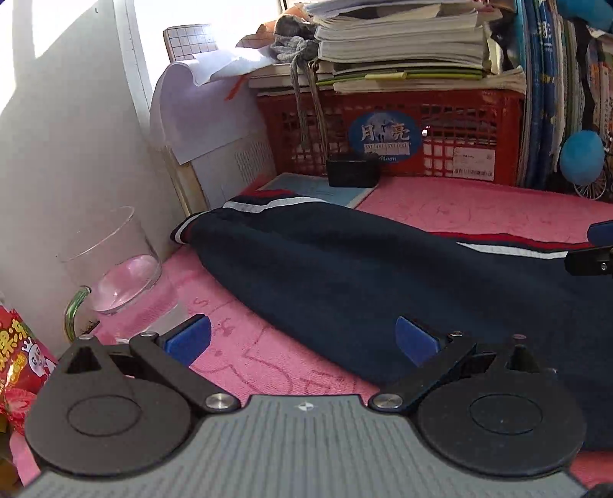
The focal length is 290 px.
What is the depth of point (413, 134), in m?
0.34
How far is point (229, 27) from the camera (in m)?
0.35
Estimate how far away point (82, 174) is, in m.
0.21
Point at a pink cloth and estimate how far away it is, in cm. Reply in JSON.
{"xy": [478, 207], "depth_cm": 28.3}
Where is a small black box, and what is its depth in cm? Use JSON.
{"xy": [353, 172], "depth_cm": 36.5}
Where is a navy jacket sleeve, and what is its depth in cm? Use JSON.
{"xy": [364, 276], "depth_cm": 20.8}
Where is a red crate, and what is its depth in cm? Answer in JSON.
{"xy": [425, 128], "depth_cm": 32.5}
